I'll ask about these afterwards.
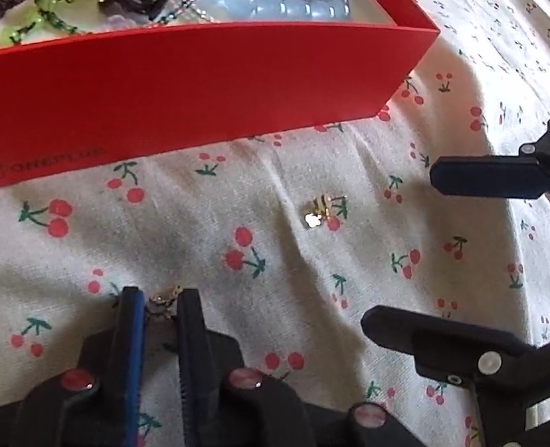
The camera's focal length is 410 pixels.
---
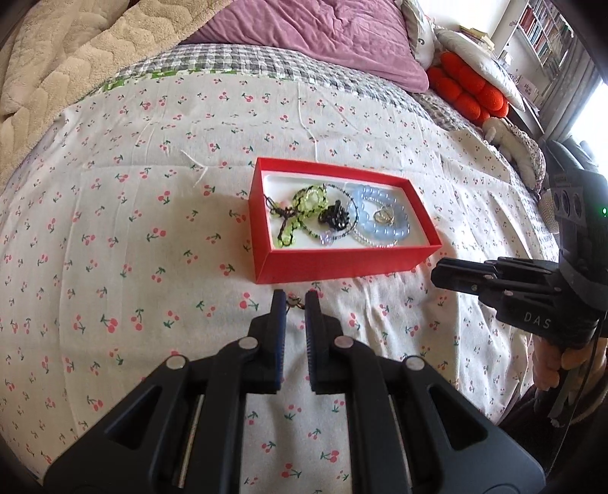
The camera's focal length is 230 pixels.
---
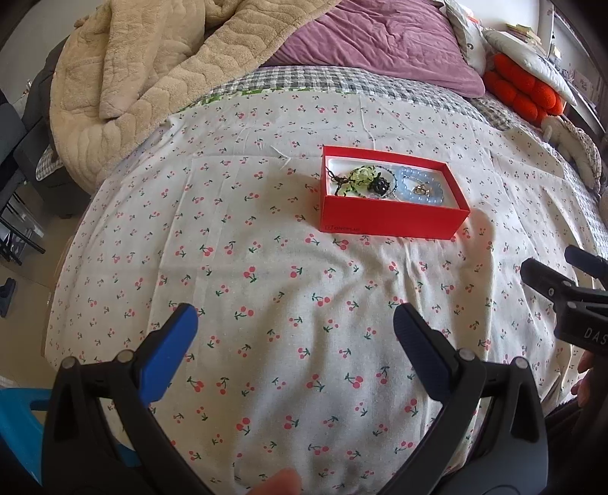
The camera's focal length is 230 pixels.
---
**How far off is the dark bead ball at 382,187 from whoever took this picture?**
about 24.6 cm

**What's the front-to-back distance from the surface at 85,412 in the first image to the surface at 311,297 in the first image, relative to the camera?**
about 7.4 cm

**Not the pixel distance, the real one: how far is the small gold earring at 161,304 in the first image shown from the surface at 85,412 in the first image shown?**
about 5.4 cm

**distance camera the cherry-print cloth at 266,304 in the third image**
about 21.8 cm

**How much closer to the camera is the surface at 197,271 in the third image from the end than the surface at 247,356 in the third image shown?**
6.3 cm

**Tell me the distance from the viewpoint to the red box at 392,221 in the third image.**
about 24.0 cm

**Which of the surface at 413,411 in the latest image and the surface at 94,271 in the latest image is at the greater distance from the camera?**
the surface at 94,271 in the latest image

